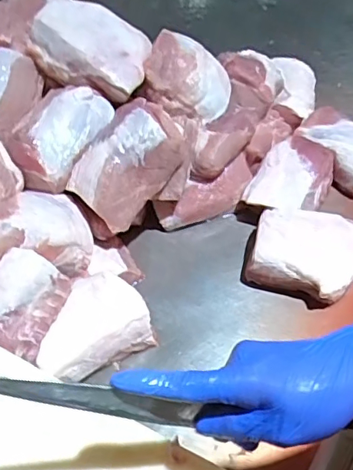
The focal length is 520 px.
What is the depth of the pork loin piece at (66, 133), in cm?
76.6
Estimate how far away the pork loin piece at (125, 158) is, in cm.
75.8
